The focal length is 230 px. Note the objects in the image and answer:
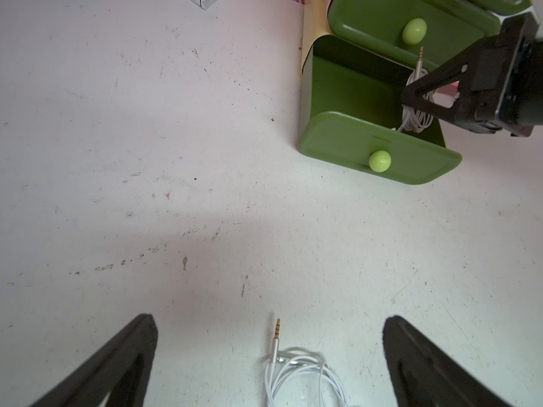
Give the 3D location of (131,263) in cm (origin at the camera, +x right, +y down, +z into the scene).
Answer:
(-11.5, 4.6, 19.1)

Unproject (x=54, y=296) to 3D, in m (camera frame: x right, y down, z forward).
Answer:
(-0.158, 0.063, 0.169)

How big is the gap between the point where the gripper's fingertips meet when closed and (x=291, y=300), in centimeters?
12.6

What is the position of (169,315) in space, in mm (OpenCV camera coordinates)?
(-81, 83, 184)

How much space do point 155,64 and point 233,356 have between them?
12.15 inches

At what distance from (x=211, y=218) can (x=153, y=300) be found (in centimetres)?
8.0

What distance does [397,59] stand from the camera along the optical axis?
28.8 cm

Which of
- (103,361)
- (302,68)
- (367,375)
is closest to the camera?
(103,361)

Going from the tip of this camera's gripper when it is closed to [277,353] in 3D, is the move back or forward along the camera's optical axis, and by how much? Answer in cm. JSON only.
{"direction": "forward", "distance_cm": 9.7}

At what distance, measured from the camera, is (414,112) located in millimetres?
259

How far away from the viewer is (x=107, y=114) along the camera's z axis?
23.4cm

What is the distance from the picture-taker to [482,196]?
0.362 meters

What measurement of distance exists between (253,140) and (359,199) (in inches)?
5.90

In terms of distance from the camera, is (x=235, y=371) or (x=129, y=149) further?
(x=129, y=149)

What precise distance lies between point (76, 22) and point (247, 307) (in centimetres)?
36.0

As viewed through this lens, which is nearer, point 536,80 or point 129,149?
point 536,80

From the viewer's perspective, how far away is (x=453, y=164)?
26.7 centimetres

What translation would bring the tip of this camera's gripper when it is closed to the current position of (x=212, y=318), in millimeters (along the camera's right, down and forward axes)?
(-50, 41, 96)

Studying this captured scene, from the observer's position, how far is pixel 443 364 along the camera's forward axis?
0.223 feet

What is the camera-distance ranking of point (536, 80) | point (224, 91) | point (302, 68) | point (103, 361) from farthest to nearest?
point (302, 68) > point (224, 91) > point (536, 80) > point (103, 361)

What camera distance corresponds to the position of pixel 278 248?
0.231m

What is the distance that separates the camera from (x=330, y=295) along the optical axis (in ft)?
0.747

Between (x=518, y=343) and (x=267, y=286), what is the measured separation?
31.6cm

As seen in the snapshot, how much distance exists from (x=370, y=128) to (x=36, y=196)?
30.8 centimetres

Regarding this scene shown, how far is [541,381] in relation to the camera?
0.257 meters

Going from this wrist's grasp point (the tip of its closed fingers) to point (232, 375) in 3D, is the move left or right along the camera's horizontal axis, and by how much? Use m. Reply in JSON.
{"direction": "left", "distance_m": 0.032}
